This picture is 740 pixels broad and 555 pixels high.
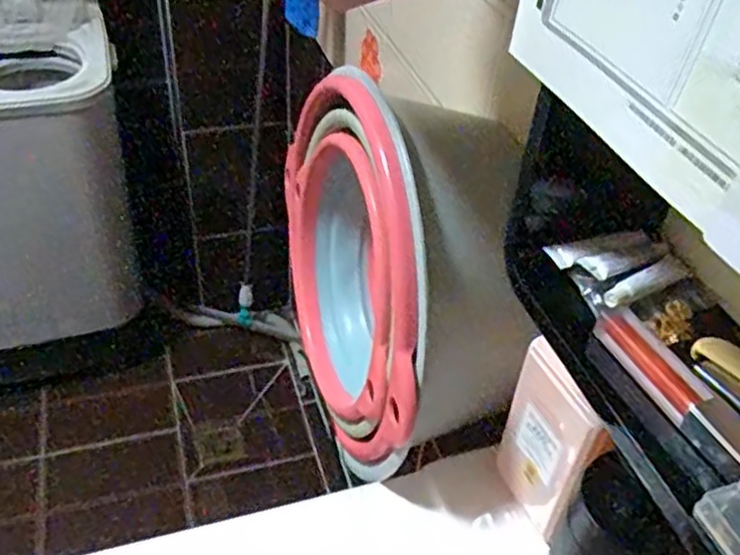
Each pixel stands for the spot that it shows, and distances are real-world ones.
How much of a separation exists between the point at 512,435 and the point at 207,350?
1.447m

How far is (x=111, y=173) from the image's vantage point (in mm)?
1669

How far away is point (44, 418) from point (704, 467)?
1765mm

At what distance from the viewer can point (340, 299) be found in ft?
2.596

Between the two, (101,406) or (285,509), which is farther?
(101,406)

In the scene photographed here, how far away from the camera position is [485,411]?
0.662 meters

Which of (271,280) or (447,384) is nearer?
(447,384)

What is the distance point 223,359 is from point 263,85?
75.4 centimetres

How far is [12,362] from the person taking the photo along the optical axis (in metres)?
1.807

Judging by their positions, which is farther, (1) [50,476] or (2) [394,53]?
(1) [50,476]

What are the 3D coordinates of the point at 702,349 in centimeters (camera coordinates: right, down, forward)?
(18.2, 3.9, 38.8)

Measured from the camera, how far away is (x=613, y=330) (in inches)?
15.42

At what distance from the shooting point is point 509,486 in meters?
0.607

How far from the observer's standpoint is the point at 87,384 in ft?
5.998

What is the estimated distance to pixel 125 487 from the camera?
5.755 feet

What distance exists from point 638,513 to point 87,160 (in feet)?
4.749

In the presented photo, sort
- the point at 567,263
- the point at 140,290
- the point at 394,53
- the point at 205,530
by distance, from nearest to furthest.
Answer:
the point at 567,263
the point at 205,530
the point at 394,53
the point at 140,290

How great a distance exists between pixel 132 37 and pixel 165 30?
0.074 metres

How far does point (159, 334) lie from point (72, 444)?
1.139ft

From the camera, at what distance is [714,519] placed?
0.313 meters

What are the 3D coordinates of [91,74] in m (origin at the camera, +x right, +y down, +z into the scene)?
(-0.549, -0.400, 1.395)

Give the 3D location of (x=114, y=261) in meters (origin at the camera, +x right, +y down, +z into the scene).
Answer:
(-0.663, -0.043, 1.843)

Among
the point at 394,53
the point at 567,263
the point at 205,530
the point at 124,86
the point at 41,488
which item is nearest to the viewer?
the point at 567,263
